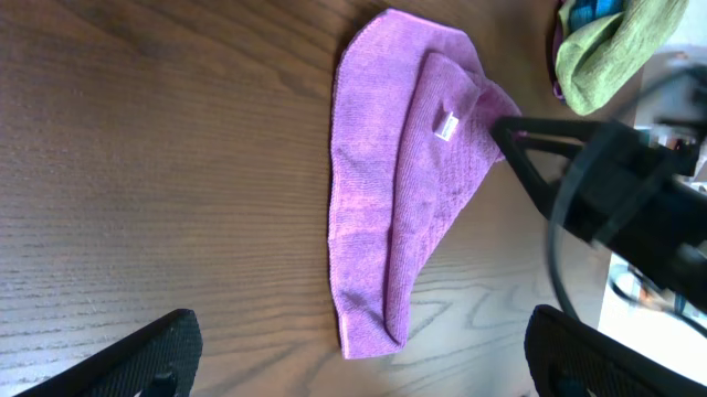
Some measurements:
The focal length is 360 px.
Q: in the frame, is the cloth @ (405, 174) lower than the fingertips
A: no
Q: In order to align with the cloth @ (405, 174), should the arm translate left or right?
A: right
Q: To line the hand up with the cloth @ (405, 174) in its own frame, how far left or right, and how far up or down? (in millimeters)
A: right by 42mm / down by 43mm
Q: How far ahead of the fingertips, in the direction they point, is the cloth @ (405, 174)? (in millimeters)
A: 210mm
